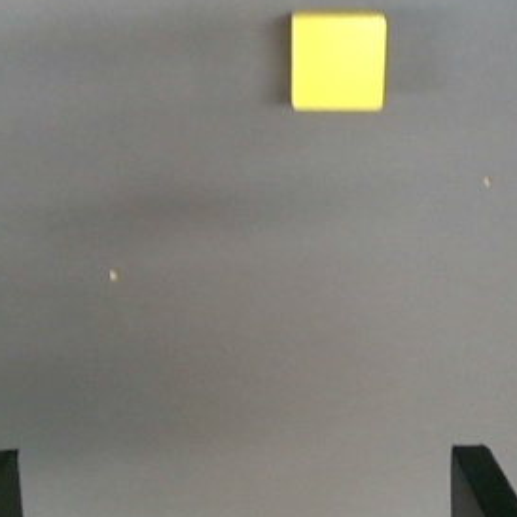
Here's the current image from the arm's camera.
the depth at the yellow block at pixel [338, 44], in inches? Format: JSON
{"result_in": 15.1}
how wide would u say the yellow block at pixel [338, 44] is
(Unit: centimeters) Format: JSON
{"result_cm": 4.9}
